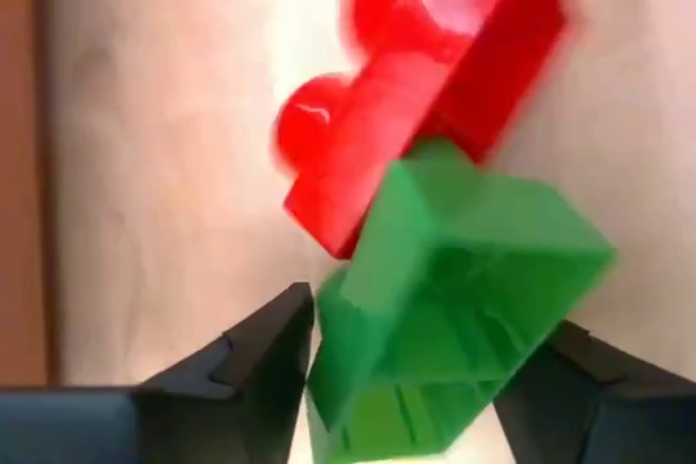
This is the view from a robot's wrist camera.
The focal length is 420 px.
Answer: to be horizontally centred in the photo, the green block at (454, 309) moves left.
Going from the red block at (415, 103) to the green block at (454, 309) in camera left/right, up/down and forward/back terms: 0.005 m to the right, 0.036 m down and 0.007 m back.
